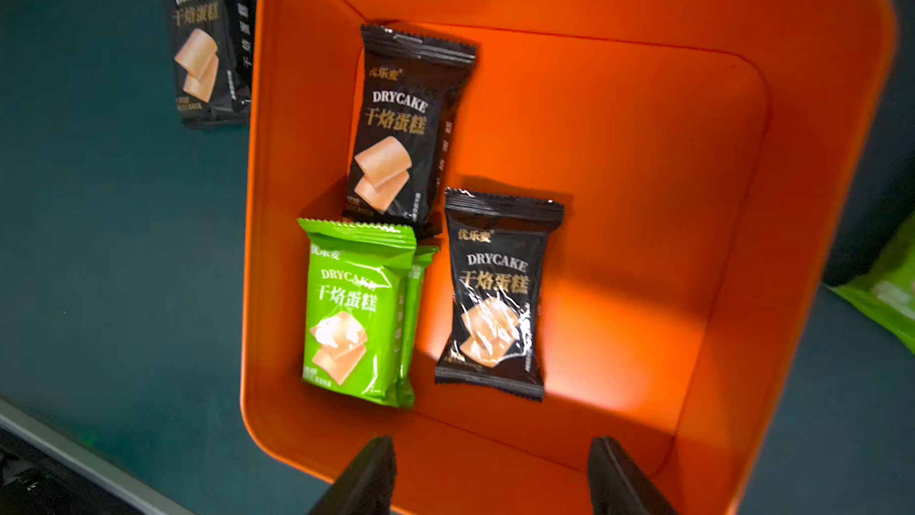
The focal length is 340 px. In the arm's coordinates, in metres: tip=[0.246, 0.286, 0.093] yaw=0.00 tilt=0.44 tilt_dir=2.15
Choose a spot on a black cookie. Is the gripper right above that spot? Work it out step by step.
Black cookie: at (494, 292)
Going straight down, the gripper lands at: (514, 371)
Gap right in the image: about -0.009 m
Gap up in the image: about 0.036 m
Image right, in the arm's axes = (cos(yaw), sin(yaw)) = (cos(0.00), sin(0.00)) = (1.000, 0.000)
Image up, in the arm's axes = (-sin(yaw), cos(yaw)) = (0.000, 1.000)
Move = gap right * image right + gap up * image up = -0.009 * (1.000, 0.000) + 0.036 * (0.000, 1.000) = (-0.009, 0.036) m
Goal = tip + move = (0.246, 0.286) + (-0.009, 0.036) = (0.237, 0.322) m
Distance to move = sqrt((-0.009)^2 + 0.036^2) = 0.037 m
Lined up (within 0.02 m)? 0.037 >= 0.02, so no
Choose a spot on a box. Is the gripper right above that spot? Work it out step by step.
Box: at (806, 235)
Going straight down, the gripper lands at: (514, 371)
Gap right in the image: about 0.089 m
Gap up in the image: about 0.060 m
Image right, in the arm's axes = (cos(yaw), sin(yaw)) = (cos(0.00), sin(0.00)) = (1.000, 0.000)
Image up, in the arm's axes = (-sin(yaw), cos(yaw)) = (0.000, 1.000)
Move = gap right * image right + gap up * image up = 0.089 * (1.000, 0.000) + 0.060 * (0.000, 1.000) = (0.089, 0.060) m
Goal = tip + move = (0.246, 0.286) + (0.089, 0.060) = (0.335, 0.346) m
Distance to move = sqrt(0.089^2 + 0.060^2) = 0.107 m
Lined up (within 0.02 m)? 0.107 >= 0.02, so no
